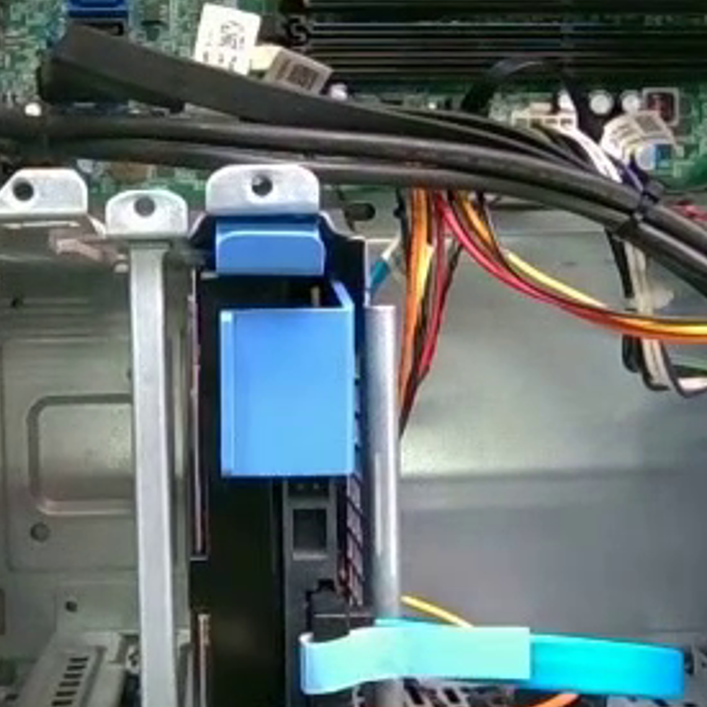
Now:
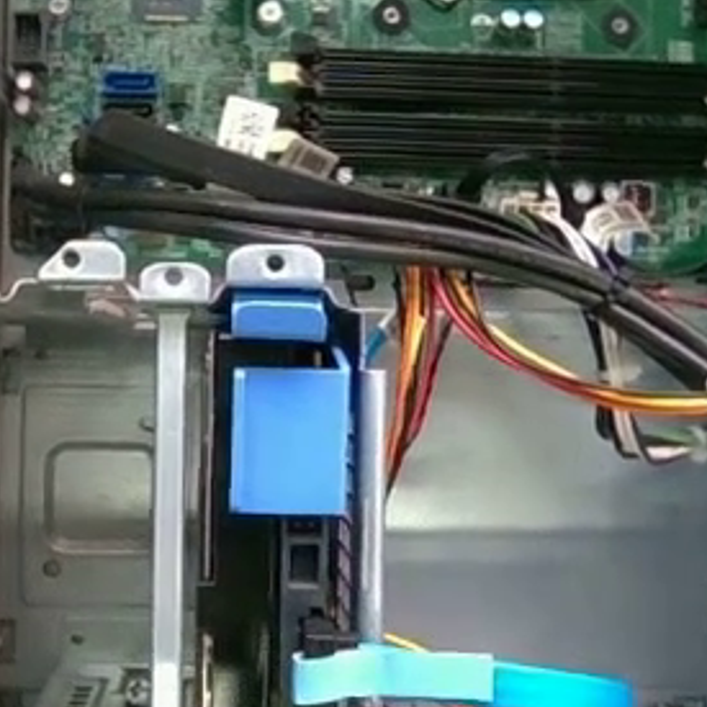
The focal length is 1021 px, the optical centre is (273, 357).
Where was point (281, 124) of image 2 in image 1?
[265, 38]
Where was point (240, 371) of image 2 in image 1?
[227, 313]
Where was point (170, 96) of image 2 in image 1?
[143, 13]
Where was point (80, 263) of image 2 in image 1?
[34, 195]
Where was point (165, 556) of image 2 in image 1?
[150, 528]
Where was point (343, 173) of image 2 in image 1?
[336, 90]
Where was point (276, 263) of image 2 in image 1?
[263, 187]
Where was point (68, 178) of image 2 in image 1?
[34, 109]
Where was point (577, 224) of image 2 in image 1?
[595, 137]
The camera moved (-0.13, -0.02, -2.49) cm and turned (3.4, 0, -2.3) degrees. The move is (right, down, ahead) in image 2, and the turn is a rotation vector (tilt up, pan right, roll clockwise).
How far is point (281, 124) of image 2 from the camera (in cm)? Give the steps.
In image 1: (265, 38)
Lens distortion: small
Without the rotation = (265, 38) rotated by (-3.4, 0, 2.3) degrees = (277, 103)
Disparity in y = 103 - 124 = -21 px
Pixels from centre = 103 - 357 = -254 px
Depth = (focal length · move down - pixels from centre · move ahead) / disparity = (1021 · (-0.02) - (-254) · (-2.49)) / (-21) = (-20.42 - 632.46) / (-21) = -652.88 / (-21) = 31.1 cm
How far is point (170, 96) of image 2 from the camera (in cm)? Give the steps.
In image 1: (143, 13)
Lens distortion: small
Without the rotation = (143, 13) rotated by (-3.4, 0, 2.3) degrees = (158, 74)
Disparity in y = 74 - 96 = -22 px
Pixels from centre = 74 - 357 = -283 px
Depth = (focal length · move down - pixels from centre · move ahead) / disparity = (1021 · (-0.02) - (-283) · (-2.49)) / (-22) = (-20.42 - 704.67) / (-22) = -725.09 / (-22) = 33.0 cm
